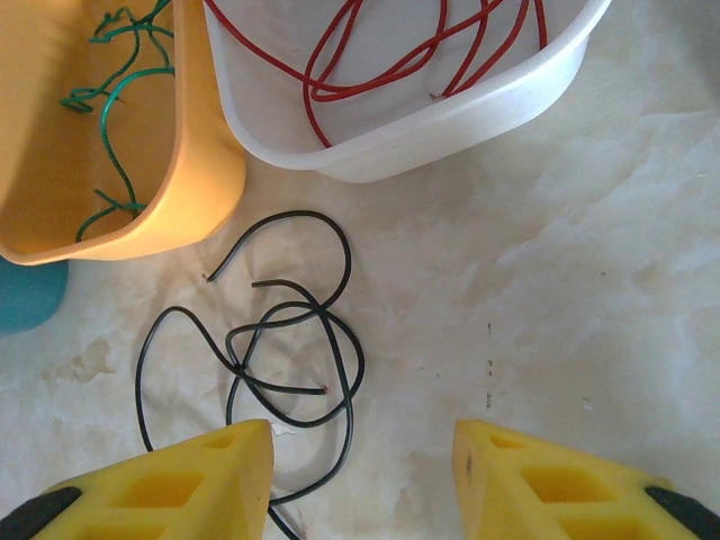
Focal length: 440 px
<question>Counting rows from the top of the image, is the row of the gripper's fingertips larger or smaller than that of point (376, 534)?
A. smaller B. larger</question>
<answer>A. smaller</answer>
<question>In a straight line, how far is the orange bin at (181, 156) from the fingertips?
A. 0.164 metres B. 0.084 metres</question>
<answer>A. 0.164 metres</answer>
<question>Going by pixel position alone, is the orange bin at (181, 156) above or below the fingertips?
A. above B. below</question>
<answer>A. above</answer>
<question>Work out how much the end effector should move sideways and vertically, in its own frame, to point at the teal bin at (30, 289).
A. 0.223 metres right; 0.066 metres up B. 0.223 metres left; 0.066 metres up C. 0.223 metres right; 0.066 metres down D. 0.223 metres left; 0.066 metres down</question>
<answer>D. 0.223 metres left; 0.066 metres down</answer>
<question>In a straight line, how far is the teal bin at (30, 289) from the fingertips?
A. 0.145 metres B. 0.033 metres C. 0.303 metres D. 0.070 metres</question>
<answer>C. 0.303 metres</answer>
